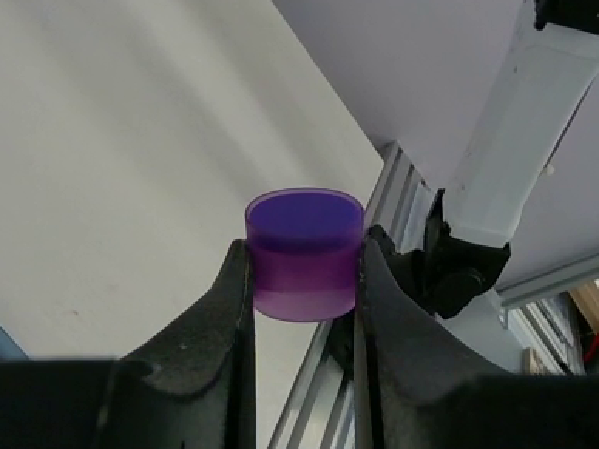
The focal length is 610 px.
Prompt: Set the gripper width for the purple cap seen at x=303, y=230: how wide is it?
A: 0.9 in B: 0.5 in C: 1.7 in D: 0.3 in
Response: A: 0.9 in

